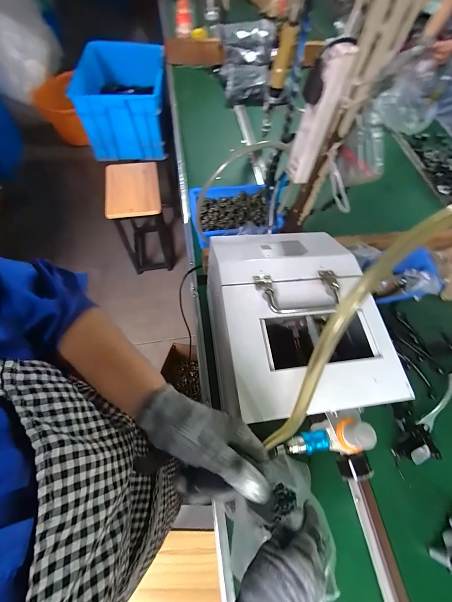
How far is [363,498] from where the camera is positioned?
493 mm

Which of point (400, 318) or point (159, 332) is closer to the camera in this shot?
point (400, 318)

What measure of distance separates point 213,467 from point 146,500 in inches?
8.06

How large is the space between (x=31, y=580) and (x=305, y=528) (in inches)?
10.86

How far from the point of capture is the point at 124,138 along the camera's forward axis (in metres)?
1.230

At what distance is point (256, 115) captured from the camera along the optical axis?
3.569 feet

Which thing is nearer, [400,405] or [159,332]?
[400,405]

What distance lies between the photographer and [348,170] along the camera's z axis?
48.5cm

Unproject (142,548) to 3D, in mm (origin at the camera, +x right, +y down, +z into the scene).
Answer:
(-110, 325, 337)

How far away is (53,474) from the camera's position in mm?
171

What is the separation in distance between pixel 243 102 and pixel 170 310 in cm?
108.2

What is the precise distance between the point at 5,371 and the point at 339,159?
565 mm

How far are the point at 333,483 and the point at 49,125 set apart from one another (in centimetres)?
259.6

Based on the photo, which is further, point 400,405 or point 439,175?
point 439,175

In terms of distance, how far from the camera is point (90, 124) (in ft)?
3.726

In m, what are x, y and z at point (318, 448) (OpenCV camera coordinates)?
(0.122, 0.194, 0.338)

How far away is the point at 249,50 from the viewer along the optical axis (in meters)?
1.134

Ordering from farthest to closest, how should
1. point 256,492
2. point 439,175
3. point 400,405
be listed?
point 439,175
point 400,405
point 256,492

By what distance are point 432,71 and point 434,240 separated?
0.928 m

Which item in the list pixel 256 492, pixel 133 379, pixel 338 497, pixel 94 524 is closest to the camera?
pixel 94 524

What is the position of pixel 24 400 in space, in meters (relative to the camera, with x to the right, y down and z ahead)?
(-0.148, 0.073, 0.188)

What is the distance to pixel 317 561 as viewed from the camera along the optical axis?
0.894 feet

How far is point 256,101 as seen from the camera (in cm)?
108.2
